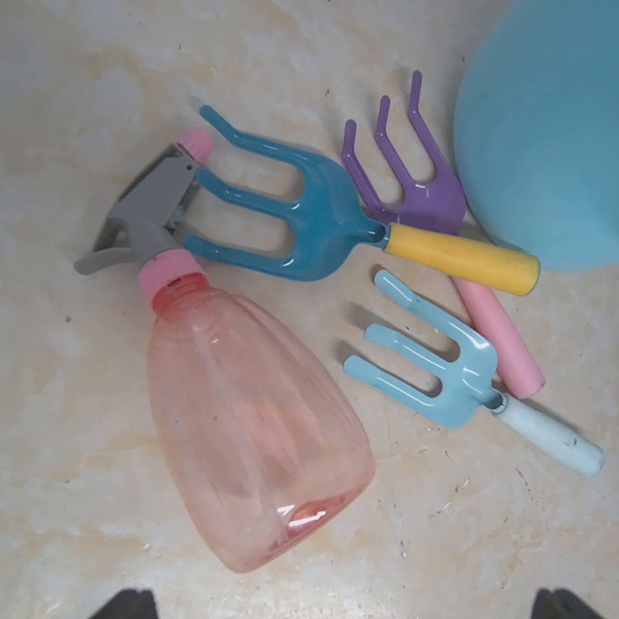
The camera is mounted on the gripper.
[request] Is the pink spray bottle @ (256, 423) within a radius of 18 cm around the gripper fingertips?
[reply] Yes
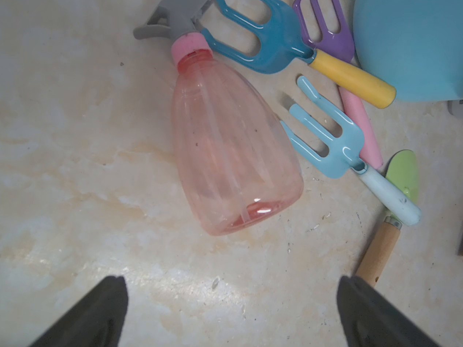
[request] Is the pink spray bottle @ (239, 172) within a radius of 9.8 cm around the gripper fingertips?
[reply] Yes
